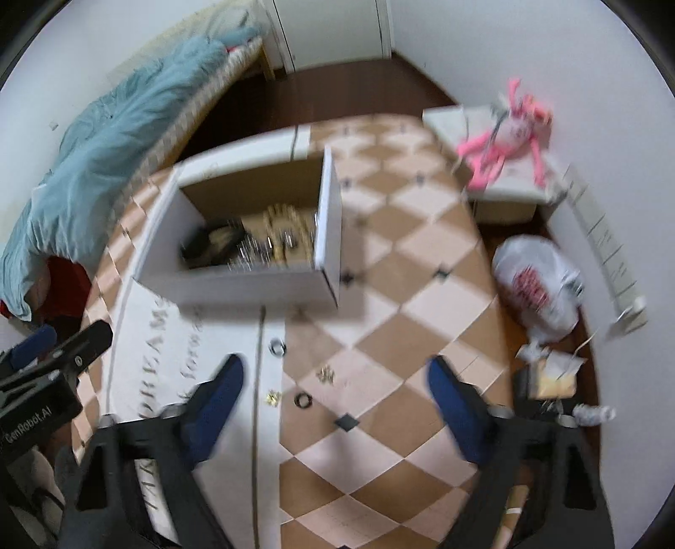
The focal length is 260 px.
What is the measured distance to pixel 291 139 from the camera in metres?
0.345

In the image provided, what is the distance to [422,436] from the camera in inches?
6.42

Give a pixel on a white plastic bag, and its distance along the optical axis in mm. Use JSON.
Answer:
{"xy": [536, 287], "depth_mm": 442}

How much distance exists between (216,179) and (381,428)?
27.5 cm

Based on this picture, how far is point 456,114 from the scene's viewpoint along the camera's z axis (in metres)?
0.672

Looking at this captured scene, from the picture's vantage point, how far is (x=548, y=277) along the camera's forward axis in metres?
0.440

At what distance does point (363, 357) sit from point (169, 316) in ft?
0.697

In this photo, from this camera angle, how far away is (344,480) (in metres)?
0.157

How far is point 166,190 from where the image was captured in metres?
0.359

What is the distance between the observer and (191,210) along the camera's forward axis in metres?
0.263

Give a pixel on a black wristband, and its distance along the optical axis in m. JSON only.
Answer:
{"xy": [211, 241], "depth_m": 0.275}

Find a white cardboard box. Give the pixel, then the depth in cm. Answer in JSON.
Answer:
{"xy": [329, 220], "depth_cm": 18.3}

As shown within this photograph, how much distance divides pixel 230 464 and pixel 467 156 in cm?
81.3

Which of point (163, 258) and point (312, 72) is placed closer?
point (163, 258)

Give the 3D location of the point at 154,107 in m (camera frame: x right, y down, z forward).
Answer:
(-0.504, -0.500, 0.459)

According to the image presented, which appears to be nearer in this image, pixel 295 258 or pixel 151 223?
pixel 295 258

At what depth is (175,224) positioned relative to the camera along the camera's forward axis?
0.776 feet

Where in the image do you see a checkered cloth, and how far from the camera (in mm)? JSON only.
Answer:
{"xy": [401, 270], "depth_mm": 223}

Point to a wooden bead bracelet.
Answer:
[283,220]

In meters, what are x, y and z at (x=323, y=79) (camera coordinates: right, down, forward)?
(-0.089, -1.512, 1.451)

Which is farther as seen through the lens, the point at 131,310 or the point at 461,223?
the point at 131,310

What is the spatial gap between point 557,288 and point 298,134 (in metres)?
0.609

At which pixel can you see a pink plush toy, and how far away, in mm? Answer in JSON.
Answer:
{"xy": [506, 127], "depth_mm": 516}
